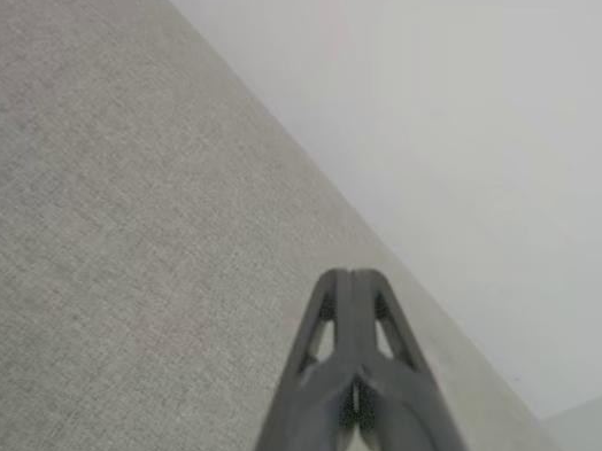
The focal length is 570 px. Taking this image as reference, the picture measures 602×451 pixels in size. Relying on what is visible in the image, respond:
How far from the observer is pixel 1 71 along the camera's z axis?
0.250 metres

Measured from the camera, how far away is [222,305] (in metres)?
0.271

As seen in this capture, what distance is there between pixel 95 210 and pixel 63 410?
0.084 m

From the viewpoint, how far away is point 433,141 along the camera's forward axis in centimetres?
61.0

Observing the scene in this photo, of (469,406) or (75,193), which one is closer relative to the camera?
(75,193)

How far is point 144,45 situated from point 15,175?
0.160 m

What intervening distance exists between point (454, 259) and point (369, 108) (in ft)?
0.750

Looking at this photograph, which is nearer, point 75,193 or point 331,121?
point 75,193

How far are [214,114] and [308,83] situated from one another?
0.805 ft

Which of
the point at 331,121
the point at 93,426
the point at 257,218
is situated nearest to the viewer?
the point at 93,426

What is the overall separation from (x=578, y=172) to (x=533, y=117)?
89mm

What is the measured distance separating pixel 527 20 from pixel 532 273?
32.2 centimetres

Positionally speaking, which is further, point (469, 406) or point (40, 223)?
point (469, 406)

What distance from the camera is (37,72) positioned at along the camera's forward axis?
264 millimetres

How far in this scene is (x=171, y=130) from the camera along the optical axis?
1.046 feet

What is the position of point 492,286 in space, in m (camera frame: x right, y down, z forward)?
(0.247, 0.078, 0.712)

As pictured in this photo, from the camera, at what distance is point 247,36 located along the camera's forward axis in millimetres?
574

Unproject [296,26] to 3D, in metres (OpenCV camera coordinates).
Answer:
(-0.003, -0.200, 0.561)

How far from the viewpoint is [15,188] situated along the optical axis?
0.223 metres

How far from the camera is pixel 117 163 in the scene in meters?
0.271

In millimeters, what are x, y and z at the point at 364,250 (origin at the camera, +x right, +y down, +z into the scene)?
(51, 19, 437)

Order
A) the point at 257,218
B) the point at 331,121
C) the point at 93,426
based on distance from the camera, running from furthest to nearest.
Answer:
1. the point at 331,121
2. the point at 257,218
3. the point at 93,426

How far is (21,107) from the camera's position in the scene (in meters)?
0.246
